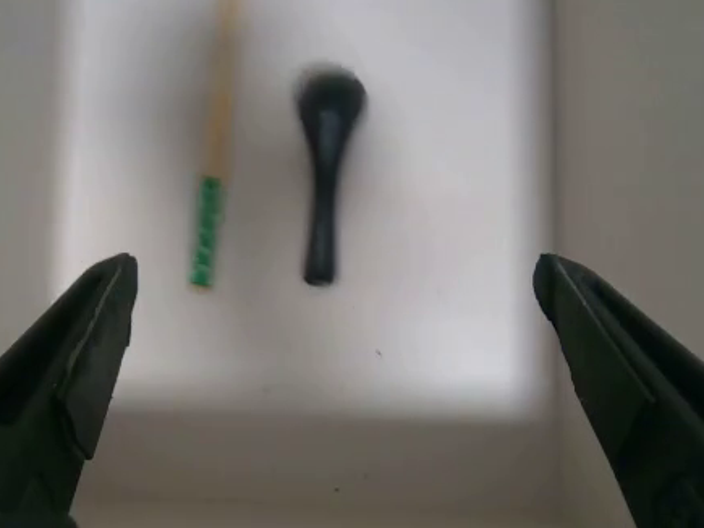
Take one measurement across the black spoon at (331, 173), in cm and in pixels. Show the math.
Physical size ≈ 12.6 cm
Edges: (331, 70), (331, 281)
Size in the image = 281 - 70 = 211 px
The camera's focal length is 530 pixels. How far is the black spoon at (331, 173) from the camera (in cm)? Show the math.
Distance from the camera = focal length × physical size / size in the image = 530 × 12.6 / 211 = 31.6 cm
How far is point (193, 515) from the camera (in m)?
0.305
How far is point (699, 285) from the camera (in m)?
0.197
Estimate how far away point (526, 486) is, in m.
0.318
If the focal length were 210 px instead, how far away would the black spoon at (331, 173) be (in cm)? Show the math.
Distance from the camera = focal length × physical size / size in the image = 210 × 12.6 / 211 = 12.5 cm
